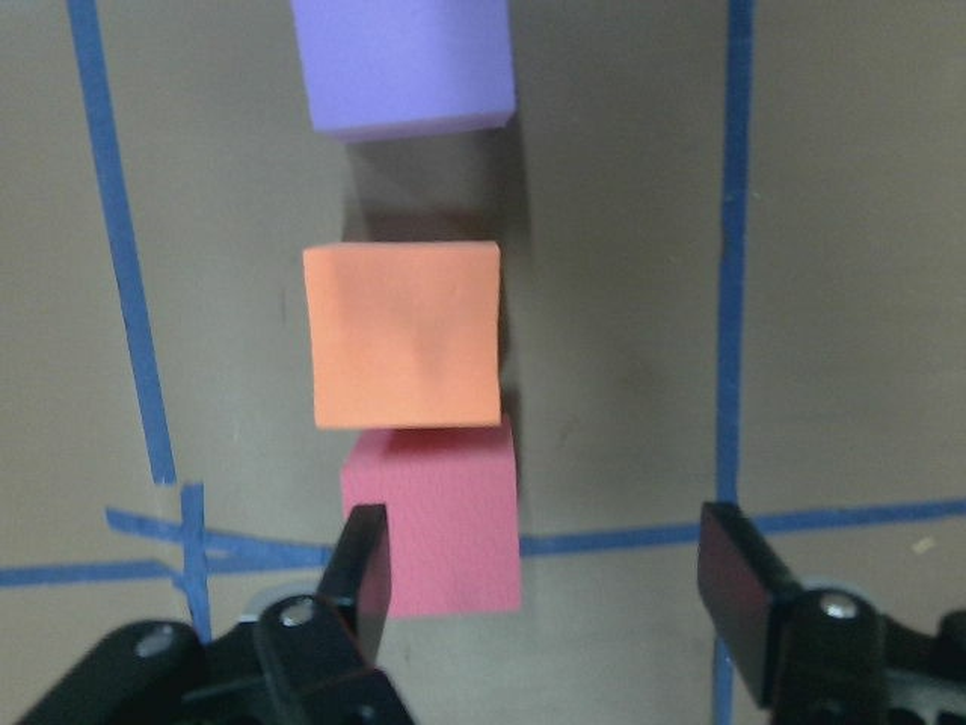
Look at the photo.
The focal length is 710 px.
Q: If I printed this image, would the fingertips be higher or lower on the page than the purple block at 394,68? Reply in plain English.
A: The fingertips are lower in the image.
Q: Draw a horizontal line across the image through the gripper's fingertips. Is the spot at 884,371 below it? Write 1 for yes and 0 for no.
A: 0.
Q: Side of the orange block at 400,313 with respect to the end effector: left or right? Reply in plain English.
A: From what I can see, left.
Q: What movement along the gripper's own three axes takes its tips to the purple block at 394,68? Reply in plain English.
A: It's 4.1 centimetres to the left, 11.0 centimetres up and 6.2 centimetres forward.
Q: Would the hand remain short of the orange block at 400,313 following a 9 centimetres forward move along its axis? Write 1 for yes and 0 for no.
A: 0
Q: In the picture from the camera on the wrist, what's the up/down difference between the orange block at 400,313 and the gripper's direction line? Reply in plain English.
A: 4.1 centimetres up relative to the gripper axis.
